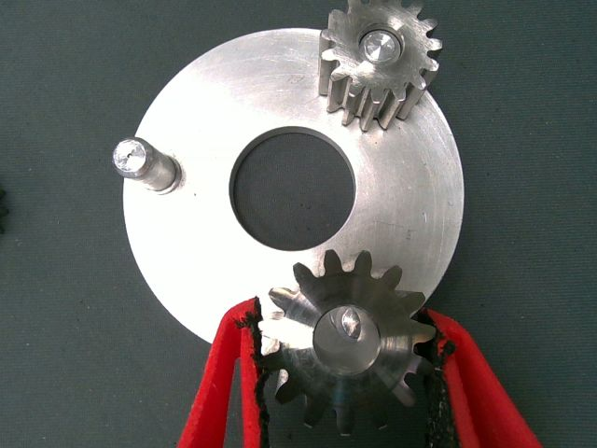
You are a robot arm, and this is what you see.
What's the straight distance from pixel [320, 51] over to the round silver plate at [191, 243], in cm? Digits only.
8.2
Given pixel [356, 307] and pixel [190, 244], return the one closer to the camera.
pixel [356, 307]
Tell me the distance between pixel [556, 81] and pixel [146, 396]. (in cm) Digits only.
20.8
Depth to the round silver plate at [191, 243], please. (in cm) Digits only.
13.7
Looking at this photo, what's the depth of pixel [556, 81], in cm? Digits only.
14.8
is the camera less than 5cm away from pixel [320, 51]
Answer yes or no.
No.
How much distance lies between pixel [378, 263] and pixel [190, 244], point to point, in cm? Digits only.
7.1
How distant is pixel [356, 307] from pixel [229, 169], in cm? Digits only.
8.1
